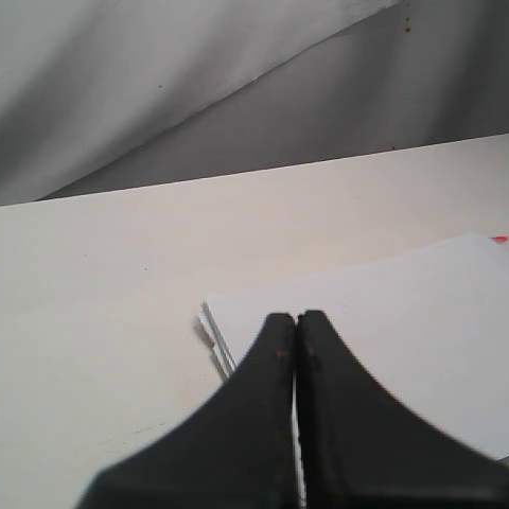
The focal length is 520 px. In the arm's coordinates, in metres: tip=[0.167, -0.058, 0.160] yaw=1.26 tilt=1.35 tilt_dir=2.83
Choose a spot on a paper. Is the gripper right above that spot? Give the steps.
Paper: pixel (431, 330)
Spot straight below the gripper: below the picture
Error right in the picture ≈ 0.119 m
Error up in the picture ≈ 0.234 m
Picture right, in the arm's axes = (cos(yaw), sin(yaw)) = (cos(1.26), sin(1.26)) = (0.306, 0.952)
Picture up, in the arm's axes = (-sin(yaw), cos(yaw)) = (-0.952, 0.306)
Move = error right · picture right + error up · picture up = 0.119 · (0.306, 0.952) + 0.234 · (-0.952, 0.306) = (-0.186, 0.185) m
Goal = tip + move = (0.167, -0.058) + (-0.186, 0.185) = (-0.019, 0.127) m
Length of the move = √((-0.186)² + 0.185²) = 0.262 m
Lined up (within 0.02 m)? 0.262 ≥ 0.02, so no
